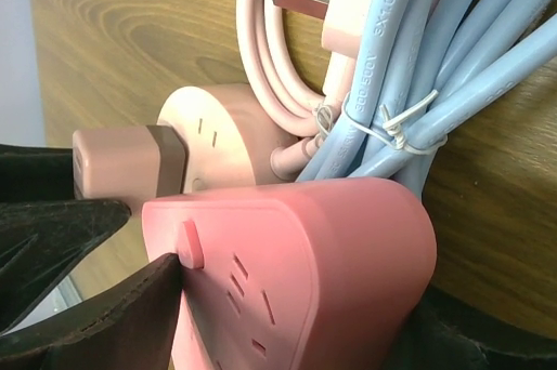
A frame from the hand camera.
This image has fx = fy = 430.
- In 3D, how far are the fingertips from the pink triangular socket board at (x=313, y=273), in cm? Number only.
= 7
